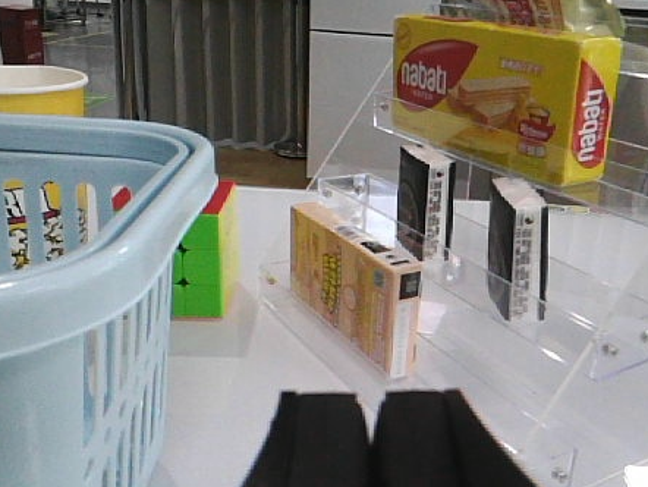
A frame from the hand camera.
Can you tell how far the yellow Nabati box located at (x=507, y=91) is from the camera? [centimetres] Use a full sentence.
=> Seen from the camera, the yellow Nabati box located at (x=507, y=91) lies at a depth of 47.6 centimetres.
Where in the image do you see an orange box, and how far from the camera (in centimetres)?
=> (x=355, y=283), 51.2 centimetres
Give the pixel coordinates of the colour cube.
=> (x=203, y=260)
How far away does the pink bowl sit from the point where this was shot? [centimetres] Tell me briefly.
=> This photo doesn't show any pink bowl.
